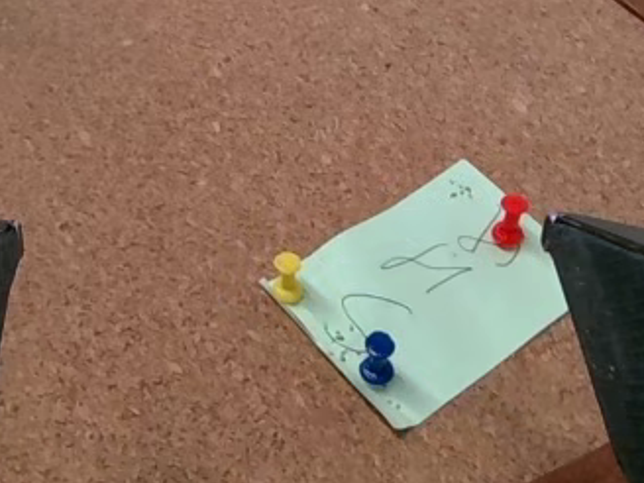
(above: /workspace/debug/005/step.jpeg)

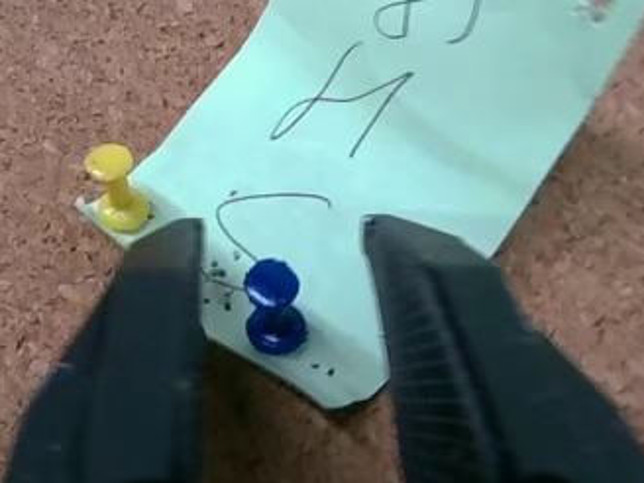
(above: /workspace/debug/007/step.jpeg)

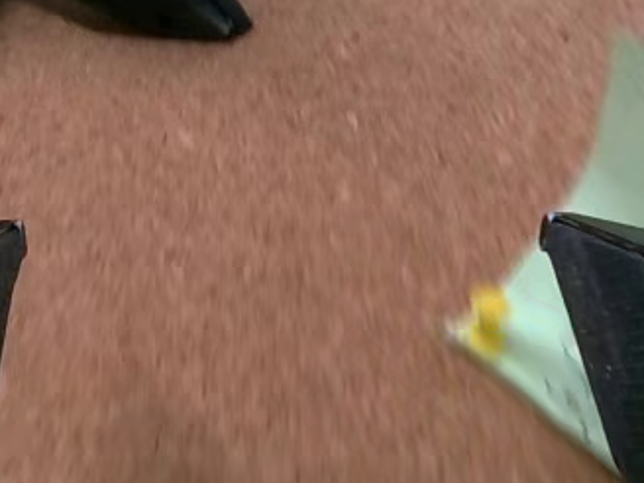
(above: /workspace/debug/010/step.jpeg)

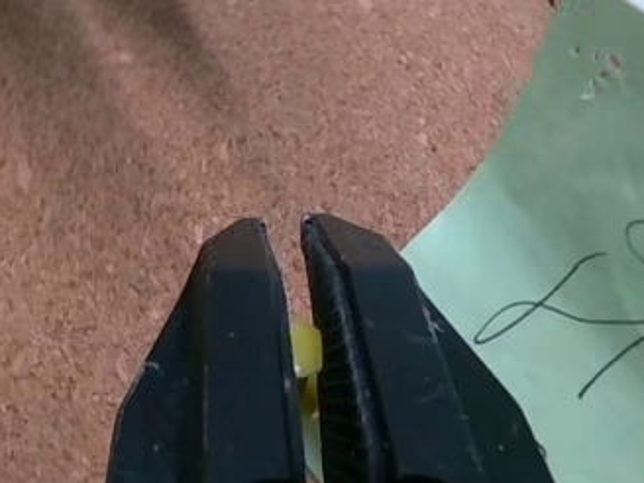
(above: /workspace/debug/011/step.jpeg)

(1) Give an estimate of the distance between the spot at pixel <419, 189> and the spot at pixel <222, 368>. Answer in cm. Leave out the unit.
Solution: 14.6
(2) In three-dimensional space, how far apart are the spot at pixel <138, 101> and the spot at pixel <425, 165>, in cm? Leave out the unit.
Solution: 7.9
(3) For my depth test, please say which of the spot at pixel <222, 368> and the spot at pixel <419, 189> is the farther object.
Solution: spot at pixel <419, 189>
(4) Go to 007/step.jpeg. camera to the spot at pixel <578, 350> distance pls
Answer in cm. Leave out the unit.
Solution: 10.6
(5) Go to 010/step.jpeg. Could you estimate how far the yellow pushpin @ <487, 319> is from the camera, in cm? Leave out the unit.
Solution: 15.4
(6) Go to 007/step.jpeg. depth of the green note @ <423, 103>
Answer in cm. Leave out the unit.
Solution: 11.6
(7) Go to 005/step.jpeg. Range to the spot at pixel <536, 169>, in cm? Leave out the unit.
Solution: 22.8
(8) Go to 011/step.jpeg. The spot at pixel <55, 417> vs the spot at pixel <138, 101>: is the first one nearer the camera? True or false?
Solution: True
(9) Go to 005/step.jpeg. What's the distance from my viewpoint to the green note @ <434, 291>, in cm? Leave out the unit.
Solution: 20.2
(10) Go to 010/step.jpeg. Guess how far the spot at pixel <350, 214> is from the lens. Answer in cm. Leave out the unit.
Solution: 17.0
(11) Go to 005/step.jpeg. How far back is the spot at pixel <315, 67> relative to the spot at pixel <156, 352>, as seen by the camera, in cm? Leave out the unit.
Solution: 6.4
